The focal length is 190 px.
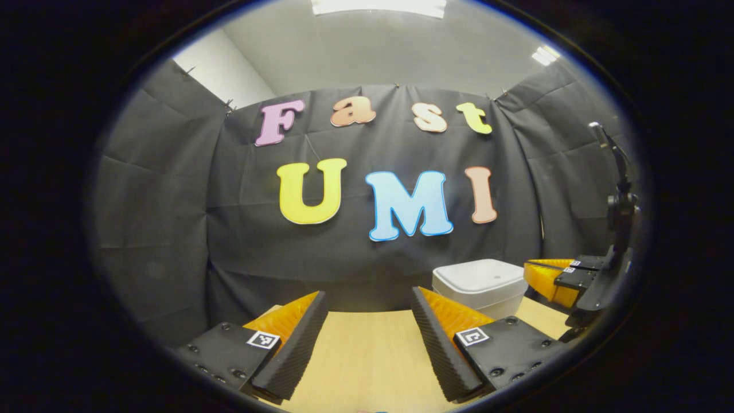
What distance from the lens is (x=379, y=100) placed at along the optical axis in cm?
95.3

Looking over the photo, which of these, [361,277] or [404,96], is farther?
[404,96]

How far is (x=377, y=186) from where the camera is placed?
2.805 feet

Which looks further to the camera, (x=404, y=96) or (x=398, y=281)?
(x=404, y=96)

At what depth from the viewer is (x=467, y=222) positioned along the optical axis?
842mm

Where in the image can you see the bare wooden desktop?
(367, 356)

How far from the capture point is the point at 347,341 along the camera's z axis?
0.498m

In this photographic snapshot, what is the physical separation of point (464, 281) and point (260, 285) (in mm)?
951

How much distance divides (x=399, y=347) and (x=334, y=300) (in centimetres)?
43.2

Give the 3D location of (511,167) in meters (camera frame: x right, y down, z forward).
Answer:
(0.938, -0.316, 0.867)

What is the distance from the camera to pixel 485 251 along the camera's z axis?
81.8 cm

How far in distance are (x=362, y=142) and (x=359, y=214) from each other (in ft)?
1.422

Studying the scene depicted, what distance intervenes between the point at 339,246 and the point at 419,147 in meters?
0.717

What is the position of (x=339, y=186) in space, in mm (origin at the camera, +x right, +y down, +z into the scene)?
(-122, -134, 867)

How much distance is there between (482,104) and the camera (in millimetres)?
1005

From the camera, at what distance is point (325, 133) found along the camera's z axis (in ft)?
3.004

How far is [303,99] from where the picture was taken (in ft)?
3.082
